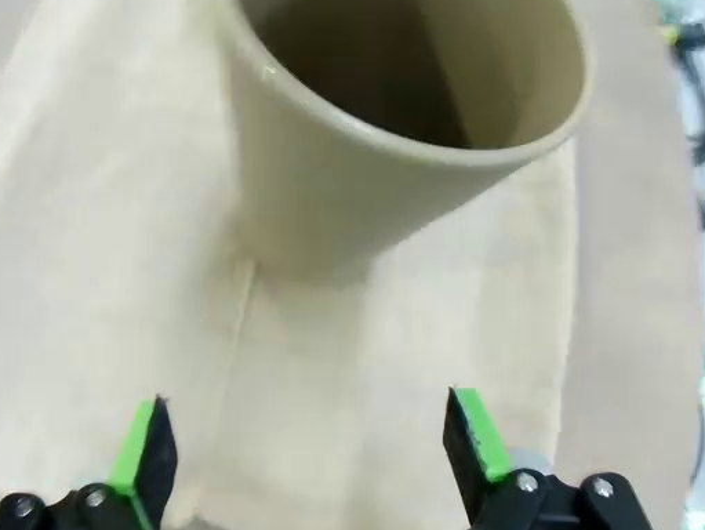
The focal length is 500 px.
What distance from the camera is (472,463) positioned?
4.47 inches

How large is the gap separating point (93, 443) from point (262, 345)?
92 mm

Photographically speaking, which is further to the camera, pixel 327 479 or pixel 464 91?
pixel 327 479

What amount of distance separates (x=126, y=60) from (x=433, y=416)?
0.828 feet

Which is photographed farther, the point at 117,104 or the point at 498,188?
the point at 498,188

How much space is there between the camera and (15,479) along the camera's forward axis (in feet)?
0.58

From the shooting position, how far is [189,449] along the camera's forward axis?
207mm

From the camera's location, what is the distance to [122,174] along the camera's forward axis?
0.23 m

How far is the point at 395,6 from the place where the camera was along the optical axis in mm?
142

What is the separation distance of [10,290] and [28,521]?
0.538ft

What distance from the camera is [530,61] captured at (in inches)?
4.89

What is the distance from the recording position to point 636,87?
0.35m

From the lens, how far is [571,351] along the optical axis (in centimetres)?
27.2

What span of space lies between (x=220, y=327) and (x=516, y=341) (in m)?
0.15

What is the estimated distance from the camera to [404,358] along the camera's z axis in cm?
24.0

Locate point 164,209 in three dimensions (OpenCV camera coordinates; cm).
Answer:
(-9.2, -2.7, 23.3)

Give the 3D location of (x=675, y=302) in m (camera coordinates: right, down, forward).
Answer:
(0.229, 0.027, 0.304)

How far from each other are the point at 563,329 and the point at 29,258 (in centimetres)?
28.0

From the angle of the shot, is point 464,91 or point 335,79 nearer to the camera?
point 464,91

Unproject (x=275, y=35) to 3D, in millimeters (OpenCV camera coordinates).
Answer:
(-24, -72, 144)

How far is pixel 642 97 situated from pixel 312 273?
0.32 metres

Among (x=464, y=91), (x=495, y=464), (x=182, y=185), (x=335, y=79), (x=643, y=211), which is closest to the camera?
(x=495, y=464)

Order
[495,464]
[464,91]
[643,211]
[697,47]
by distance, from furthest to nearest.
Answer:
[697,47], [643,211], [464,91], [495,464]
